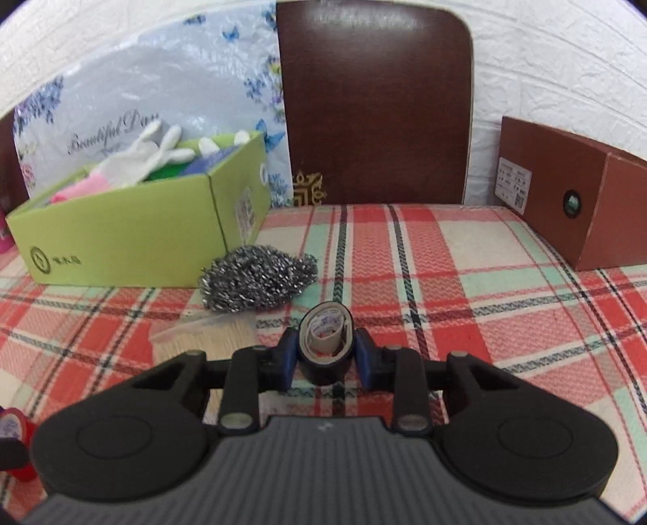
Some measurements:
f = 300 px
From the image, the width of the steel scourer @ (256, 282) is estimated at 4 cm.
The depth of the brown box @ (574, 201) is 19 cm.
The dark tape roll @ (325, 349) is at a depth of 13 cm.
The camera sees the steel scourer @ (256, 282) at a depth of 18 cm.
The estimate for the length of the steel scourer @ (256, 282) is 8 cm.
